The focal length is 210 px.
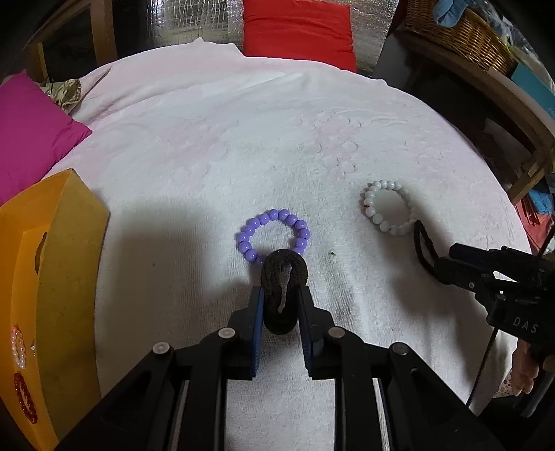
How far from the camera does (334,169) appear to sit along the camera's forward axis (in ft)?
0.671

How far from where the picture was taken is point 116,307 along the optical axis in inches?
4.62

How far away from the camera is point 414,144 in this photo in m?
0.266

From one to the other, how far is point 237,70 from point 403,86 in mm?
960

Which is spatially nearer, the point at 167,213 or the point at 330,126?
the point at 167,213

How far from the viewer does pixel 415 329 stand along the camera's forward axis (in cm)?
13.0

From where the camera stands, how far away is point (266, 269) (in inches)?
5.10

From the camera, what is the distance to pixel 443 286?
150 millimetres

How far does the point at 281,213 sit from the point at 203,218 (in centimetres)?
6.3

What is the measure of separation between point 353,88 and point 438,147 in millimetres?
223

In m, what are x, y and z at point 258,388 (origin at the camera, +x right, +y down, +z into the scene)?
(-0.011, 0.092, 0.107)

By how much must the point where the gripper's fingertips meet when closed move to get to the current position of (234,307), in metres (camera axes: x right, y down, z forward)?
(-0.027, 0.010, 0.001)

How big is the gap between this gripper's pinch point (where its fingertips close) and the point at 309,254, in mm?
42

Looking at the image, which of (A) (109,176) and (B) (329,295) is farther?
(A) (109,176)

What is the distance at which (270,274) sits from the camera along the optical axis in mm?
128

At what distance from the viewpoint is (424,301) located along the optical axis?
14.2 centimetres

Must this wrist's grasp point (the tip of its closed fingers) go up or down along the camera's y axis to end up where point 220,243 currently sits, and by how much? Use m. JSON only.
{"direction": "up", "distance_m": 0.031}

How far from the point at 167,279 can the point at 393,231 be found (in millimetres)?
188

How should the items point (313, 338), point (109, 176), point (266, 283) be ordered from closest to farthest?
point (313, 338)
point (266, 283)
point (109, 176)

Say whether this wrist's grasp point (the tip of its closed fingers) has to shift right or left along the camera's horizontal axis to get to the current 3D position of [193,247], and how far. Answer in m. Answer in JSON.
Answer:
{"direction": "left", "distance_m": 0.062}

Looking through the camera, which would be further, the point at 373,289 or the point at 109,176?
the point at 109,176

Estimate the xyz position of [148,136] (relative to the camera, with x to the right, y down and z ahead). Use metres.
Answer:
(-0.164, -0.130, 0.213)

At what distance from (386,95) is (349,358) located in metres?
0.576

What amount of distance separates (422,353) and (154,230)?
0.236m

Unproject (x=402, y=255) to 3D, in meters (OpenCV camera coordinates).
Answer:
(0.110, 0.014, 0.163)

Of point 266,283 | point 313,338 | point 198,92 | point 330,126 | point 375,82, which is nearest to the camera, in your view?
point 313,338

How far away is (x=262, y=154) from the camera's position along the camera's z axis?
0.205m
